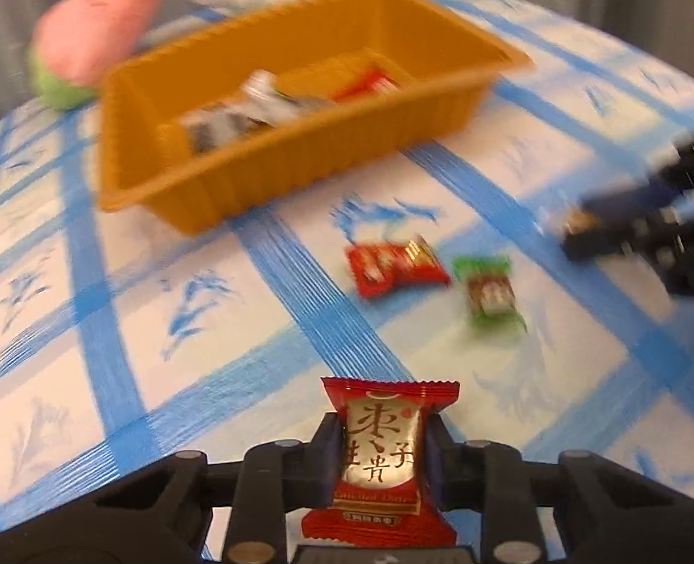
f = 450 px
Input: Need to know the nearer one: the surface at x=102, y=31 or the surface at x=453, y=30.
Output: The surface at x=453, y=30
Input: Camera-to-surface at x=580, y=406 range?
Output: About 17.4 cm
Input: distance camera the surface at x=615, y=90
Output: About 33.4 cm
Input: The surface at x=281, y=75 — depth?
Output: About 38.1 cm
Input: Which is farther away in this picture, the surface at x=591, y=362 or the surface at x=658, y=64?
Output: The surface at x=658, y=64
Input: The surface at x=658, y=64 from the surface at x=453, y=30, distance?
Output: About 27.3 cm
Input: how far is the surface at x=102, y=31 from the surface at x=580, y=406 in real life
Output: About 54.5 cm
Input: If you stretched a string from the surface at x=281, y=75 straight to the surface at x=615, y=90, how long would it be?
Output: About 30.5 cm
